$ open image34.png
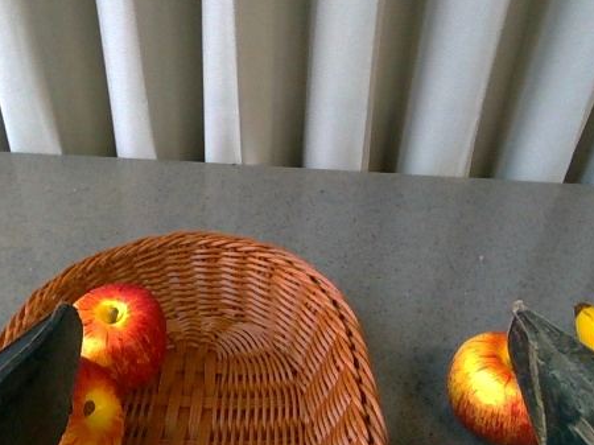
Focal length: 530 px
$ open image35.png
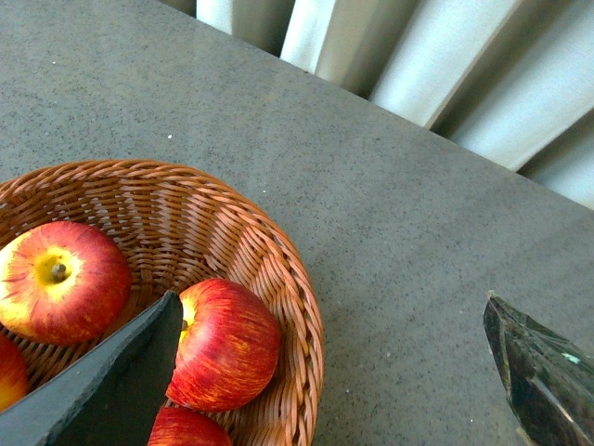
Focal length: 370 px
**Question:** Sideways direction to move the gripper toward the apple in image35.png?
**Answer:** left

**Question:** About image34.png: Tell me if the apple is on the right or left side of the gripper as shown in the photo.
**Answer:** right

